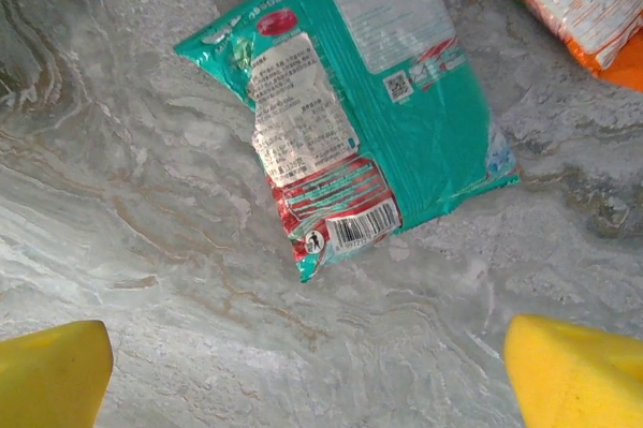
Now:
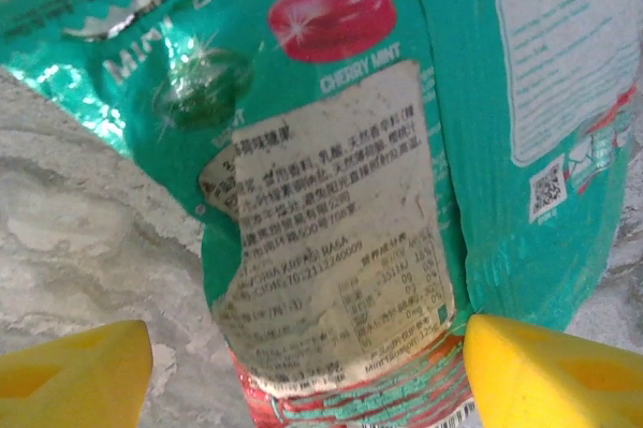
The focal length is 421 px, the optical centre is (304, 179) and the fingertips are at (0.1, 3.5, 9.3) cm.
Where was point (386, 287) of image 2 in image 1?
[317, 123]
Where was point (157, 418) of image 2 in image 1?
[242, 243]
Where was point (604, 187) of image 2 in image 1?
[445, 90]
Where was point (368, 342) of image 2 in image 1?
[313, 149]
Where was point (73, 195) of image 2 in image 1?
[208, 122]
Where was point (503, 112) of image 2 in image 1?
[355, 50]
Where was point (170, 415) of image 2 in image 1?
[248, 242]
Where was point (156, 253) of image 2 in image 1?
[240, 150]
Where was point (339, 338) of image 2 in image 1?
[299, 145]
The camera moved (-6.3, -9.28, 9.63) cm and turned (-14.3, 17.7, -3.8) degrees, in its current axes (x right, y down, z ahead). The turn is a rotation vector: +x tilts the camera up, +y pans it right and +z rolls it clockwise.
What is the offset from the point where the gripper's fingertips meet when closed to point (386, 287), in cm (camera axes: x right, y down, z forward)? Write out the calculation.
Same point in image 1: (317, 123)
Lens distortion: small
Corrected for the turn = (317, 123) rotated by (14.3, -17.7, 3.8) degrees = (187, 1)
Shift in y = 1 − 287 = -286 px
Pixels from centre = 1 − 179 = -178 px
Depth = (focal length × move down − pixels from centre × move ahead) / shift = (421 × (-9.28) − (-178) × 9.63) / (-286) = (-3906.88 − (-1714.14)) / (-286) = -2192.74 / (-286) = 7.7 cm
Right of the camera = (x − centre x) × depth / focal length = (386 − 304) × 7.7 / 421 = 1.5 cm
Down from the camera = (y − centre y) × depth / focal length = (287 − 179) × 7.7 / 421 = 2.0 cm
From the fingertips = (right, down, depth) − fingertips = (1.5, 2.0, 7.7) − (0.1, 3.5, 9.3) = (1.4, -1.5, -1.6) cm
Would closing now pinch that exact spot? no
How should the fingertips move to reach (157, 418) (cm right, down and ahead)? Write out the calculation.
Same point in image 1: (242, 243)
Lens distortion: small
Corrected for the turn = (242, 243) rotated by (14.3, -17.7, 3.8) degrees = (97, 128)
Shift in y = 128 − 418 = -290 px
Pixels from centre = 128 − 179 = -51 px
Depth = (focal length × move down − pixels from centre × move ahead) / shift = (421 × (-9.28) − (-51) × 9.63) / (-290) = (-3906.88 − (-491.13)) / (-290) = -3415.75 / (-290) = 11.8 cm
Right of the camera = (x − centre x) × depth / focal length = (157 − 304) × 11.8 / 421 = -4.1 cm
Down from the camera = (y − centre y) × depth / focal length = (418 − 179) × 11.8 / 421 = 6.7 cm
From the fingertips = (right, down, depth) − fingertips = (-4.1, 6.7, 11.8) − (0.1, 3.5, 9.3) = (-4.2, 3.2, 2.5) cm
Would closing now pinch that exact spot? no
